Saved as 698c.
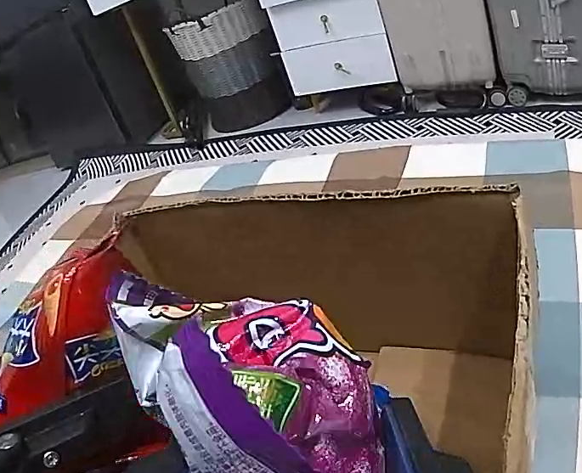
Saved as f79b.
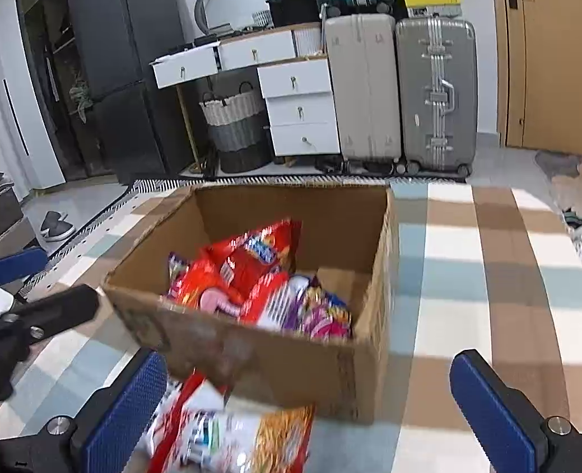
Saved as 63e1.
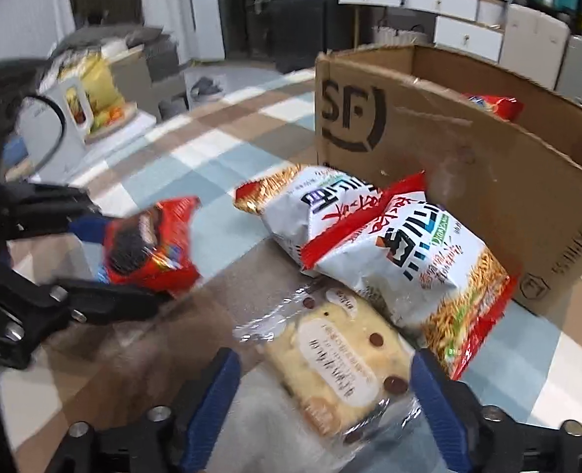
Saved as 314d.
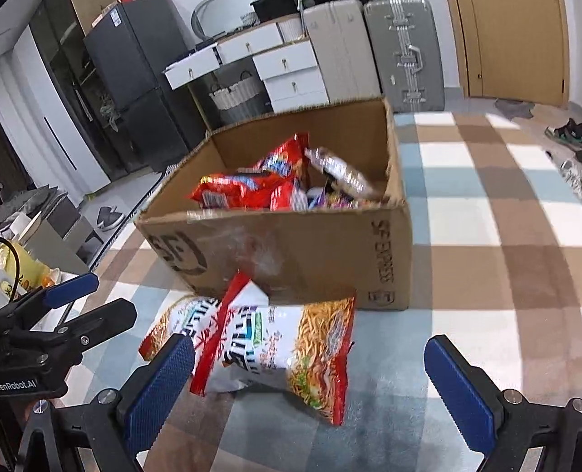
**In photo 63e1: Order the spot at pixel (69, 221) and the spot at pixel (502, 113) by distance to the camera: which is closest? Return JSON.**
{"answer": "spot at pixel (69, 221)"}

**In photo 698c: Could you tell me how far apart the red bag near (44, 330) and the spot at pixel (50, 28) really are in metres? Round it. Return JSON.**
{"answer_m": 2.8}

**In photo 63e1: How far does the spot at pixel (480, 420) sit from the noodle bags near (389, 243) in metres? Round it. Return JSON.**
{"answer_m": 0.1}

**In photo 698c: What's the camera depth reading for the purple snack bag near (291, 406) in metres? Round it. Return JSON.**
{"answer_m": 0.1}

